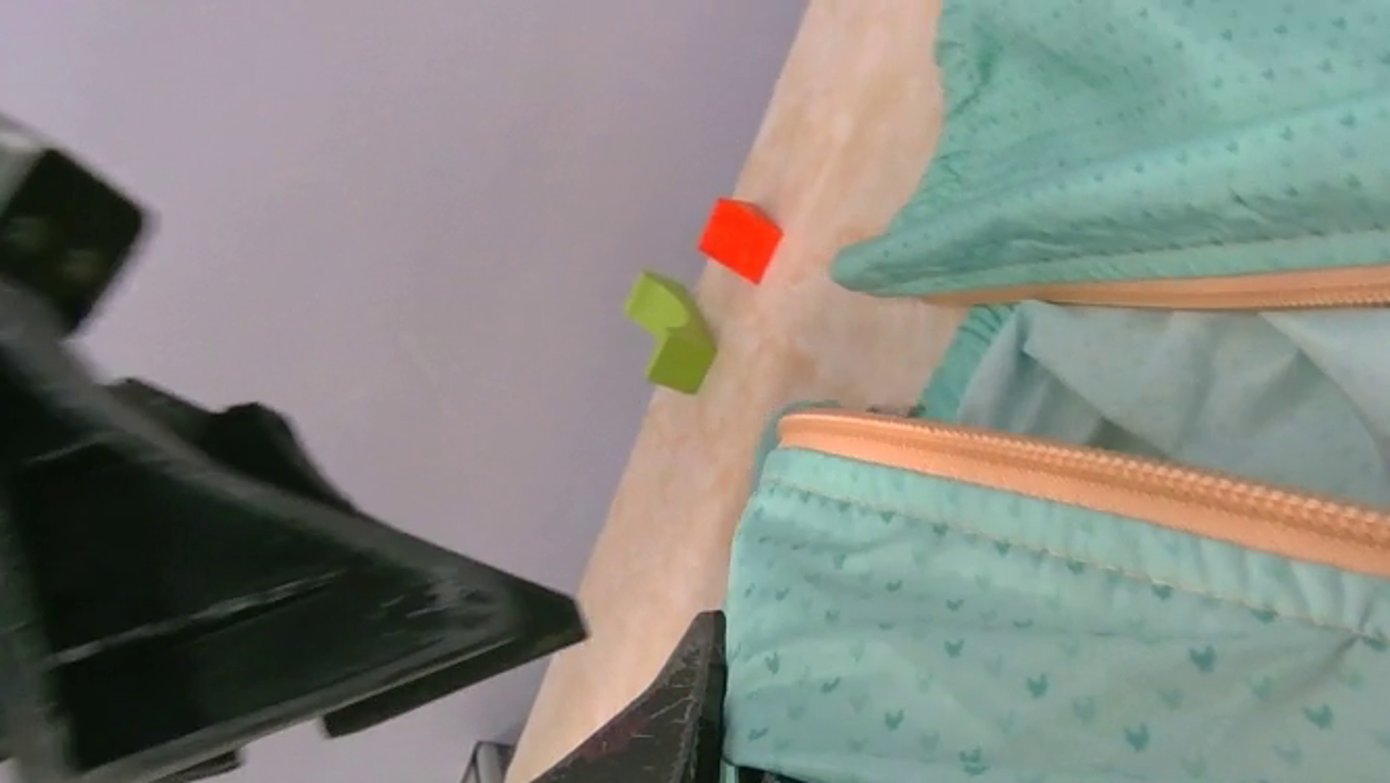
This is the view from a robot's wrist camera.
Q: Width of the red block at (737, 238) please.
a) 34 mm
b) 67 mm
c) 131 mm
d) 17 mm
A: a)
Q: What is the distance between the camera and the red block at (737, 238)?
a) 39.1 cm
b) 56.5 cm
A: a)
